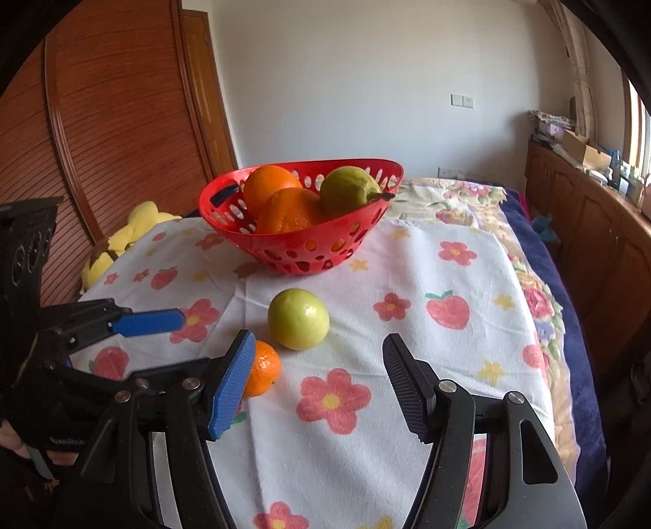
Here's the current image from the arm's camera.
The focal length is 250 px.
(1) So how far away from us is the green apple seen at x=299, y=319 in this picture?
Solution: Roughly 185 mm
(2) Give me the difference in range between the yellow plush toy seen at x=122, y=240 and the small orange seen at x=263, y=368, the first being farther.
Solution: Roughly 393 mm
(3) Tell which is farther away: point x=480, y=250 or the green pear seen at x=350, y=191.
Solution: Point x=480, y=250
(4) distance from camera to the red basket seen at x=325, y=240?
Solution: Roughly 218 mm
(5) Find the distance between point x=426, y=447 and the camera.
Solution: Roughly 132 mm
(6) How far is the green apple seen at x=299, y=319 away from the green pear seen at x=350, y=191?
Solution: Roughly 115 mm
